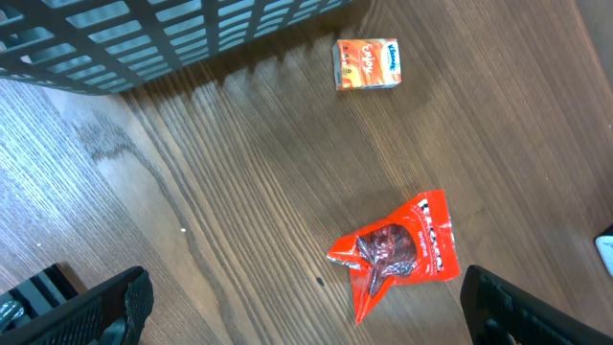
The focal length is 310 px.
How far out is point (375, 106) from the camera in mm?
379

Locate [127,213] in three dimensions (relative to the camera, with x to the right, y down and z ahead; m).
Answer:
(-0.186, 0.041, 0.321)

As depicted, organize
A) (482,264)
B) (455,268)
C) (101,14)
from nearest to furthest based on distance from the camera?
(101,14) → (455,268) → (482,264)

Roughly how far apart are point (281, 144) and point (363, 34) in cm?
16.7

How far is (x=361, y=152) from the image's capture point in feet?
1.23

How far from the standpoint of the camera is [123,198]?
0.32 metres

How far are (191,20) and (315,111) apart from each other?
19.0cm

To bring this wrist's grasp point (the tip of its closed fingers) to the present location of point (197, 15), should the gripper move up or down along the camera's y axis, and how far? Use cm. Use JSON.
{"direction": "up", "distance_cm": 13.0}

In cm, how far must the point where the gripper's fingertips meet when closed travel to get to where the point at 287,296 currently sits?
28.6

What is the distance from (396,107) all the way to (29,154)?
39.6 centimetres

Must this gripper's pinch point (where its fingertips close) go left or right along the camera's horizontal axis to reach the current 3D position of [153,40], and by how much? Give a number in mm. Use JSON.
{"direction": "left", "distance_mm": 98}

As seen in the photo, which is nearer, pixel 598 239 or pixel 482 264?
pixel 482 264

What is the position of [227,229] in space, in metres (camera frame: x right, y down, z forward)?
(-0.088, 0.062, 0.343)

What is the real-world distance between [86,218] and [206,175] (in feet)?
0.41

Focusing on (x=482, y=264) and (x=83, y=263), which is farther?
(x=482, y=264)

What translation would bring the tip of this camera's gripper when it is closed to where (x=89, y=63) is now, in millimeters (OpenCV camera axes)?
(-136, -103, 99)

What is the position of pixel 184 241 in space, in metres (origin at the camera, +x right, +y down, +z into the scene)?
(-0.132, 0.073, 0.333)

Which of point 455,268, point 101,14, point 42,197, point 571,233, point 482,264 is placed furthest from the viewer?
point 571,233

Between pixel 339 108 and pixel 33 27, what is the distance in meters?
0.28

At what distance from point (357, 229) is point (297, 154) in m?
0.12

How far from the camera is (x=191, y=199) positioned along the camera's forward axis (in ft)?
1.10

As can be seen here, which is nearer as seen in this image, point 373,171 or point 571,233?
point 373,171

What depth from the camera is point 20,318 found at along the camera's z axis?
287 millimetres

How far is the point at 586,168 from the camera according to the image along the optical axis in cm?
45.4

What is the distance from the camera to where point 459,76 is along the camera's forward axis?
1.329 ft

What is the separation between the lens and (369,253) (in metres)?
0.34

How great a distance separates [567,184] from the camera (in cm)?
44.7
